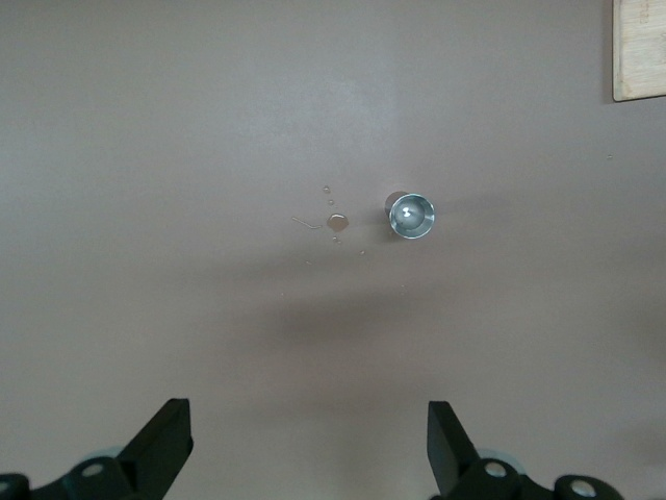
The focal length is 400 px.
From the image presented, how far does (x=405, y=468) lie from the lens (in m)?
0.626

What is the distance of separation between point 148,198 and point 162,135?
0.275ft

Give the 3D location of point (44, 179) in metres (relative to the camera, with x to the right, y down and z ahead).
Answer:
(-0.383, -0.097, 0.523)

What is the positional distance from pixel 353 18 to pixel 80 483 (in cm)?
52.7

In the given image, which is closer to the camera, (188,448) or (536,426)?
(188,448)

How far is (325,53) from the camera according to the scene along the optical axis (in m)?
0.496

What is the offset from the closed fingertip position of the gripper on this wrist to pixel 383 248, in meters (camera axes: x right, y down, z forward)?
(0.074, -0.070, 0.387)

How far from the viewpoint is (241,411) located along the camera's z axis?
1.968 feet

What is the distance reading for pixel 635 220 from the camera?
1.802ft

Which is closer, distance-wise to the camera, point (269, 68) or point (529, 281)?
point (269, 68)

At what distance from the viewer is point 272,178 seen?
0.528m

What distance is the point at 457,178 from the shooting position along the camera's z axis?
0.533 metres

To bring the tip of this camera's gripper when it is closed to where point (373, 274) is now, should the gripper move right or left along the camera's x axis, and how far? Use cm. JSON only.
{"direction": "right", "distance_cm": 6.1}

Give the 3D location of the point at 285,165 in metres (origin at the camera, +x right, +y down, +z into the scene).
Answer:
(-0.066, -0.116, 0.525)

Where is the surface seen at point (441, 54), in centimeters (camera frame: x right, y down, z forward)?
(13.1, -24.9, 50.0)

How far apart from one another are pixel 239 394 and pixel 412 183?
0.391 m

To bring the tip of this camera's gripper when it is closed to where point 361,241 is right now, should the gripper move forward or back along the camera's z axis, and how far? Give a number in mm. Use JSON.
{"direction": "forward", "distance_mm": 384}

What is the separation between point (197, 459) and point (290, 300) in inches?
11.73

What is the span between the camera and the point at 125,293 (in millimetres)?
558

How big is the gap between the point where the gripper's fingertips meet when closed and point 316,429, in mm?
489

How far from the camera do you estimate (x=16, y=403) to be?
0.590 meters

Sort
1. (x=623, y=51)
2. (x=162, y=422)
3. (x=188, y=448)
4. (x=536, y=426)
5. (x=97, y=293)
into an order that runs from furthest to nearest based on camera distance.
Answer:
(x=536, y=426), (x=97, y=293), (x=623, y=51), (x=188, y=448), (x=162, y=422)

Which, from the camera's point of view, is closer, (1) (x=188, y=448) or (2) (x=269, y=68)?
(1) (x=188, y=448)

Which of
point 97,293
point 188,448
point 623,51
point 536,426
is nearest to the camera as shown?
point 188,448

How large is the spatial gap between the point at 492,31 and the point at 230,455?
695mm

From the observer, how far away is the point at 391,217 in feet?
1.525

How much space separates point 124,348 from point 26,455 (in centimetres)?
24.0
